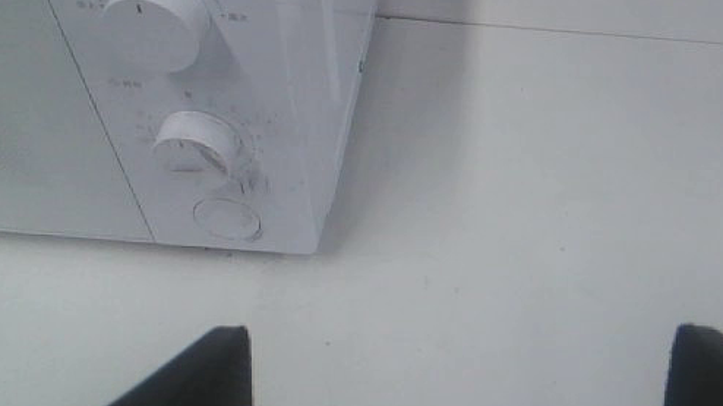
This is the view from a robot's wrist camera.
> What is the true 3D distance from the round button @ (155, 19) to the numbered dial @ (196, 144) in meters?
about 0.068 metres
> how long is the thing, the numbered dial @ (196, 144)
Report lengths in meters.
about 0.044 metres
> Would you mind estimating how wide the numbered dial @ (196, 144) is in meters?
about 0.031 metres
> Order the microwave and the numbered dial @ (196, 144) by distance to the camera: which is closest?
the microwave
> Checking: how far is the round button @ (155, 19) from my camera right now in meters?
about 0.278 metres
